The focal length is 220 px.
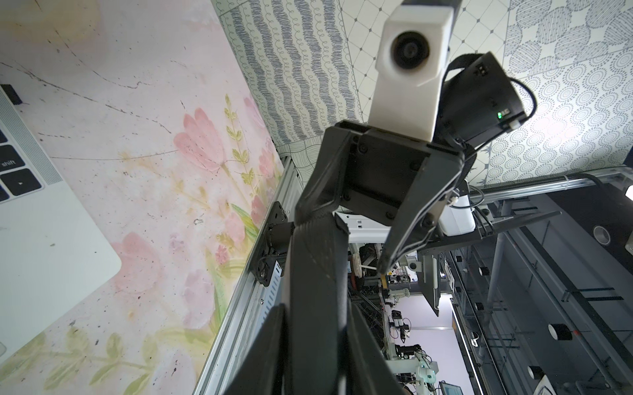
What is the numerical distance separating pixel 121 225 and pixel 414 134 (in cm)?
30.6

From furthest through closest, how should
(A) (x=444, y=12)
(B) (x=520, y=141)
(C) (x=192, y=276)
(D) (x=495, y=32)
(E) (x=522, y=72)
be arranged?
1. (B) (x=520, y=141)
2. (E) (x=522, y=72)
3. (D) (x=495, y=32)
4. (C) (x=192, y=276)
5. (A) (x=444, y=12)

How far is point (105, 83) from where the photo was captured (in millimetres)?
253

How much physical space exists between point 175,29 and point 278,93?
30.6 centimetres

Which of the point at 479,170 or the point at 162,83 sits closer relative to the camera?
the point at 162,83

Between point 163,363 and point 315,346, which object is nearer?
point 315,346

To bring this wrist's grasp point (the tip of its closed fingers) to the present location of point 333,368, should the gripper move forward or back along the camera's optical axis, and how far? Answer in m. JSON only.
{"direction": "back", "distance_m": 0.028}

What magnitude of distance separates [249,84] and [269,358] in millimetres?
688

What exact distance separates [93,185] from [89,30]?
6.52 inches

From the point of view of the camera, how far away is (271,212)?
1.833ft

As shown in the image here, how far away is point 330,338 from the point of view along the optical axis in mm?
73

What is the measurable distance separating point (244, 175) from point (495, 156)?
714 mm

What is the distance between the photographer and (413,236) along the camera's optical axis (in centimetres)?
15.6

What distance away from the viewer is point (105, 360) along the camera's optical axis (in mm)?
212

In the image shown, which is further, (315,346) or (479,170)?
(479,170)

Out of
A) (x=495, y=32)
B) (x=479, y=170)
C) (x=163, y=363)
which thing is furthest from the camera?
(x=479, y=170)

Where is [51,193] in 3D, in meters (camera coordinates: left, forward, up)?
(0.222, 0.189, -0.001)

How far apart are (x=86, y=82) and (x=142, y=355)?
28.2 centimetres

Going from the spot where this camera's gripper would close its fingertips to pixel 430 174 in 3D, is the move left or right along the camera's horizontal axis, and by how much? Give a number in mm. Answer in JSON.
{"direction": "right", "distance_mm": 74}

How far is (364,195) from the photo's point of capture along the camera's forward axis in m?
0.19

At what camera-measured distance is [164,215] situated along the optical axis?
0.29 meters

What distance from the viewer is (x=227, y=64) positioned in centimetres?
49.3

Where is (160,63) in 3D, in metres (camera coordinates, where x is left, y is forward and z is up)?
(0.224, 0.327, 0.178)

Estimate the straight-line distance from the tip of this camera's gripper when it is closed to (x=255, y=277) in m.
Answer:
0.39

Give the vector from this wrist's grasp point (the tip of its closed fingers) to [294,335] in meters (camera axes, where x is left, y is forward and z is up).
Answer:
(0.006, -0.022, 0.006)

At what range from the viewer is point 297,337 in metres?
0.07

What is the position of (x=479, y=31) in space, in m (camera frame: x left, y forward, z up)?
(-0.374, 0.495, 0.337)
